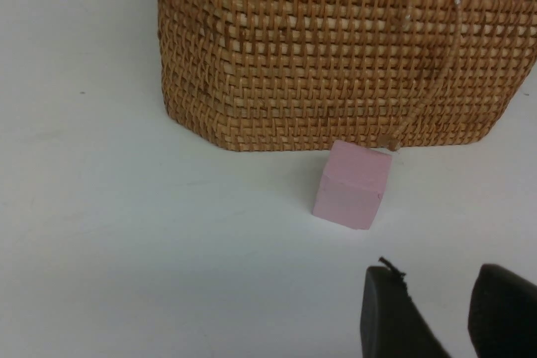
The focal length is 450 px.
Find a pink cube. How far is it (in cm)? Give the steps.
Position in the image: (350, 186)
Edge pixels: (340, 224), (363, 147)
Size in pixels = √((363 − 340)² + (224 − 147)²) = 80 px
True size ≈ 4.7 cm
Depth = focal length × true size / size in pixels = 450 × 4.7 / 80 = 26.4 cm
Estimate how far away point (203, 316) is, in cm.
21.8
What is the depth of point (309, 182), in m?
0.290
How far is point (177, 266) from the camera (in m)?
0.236
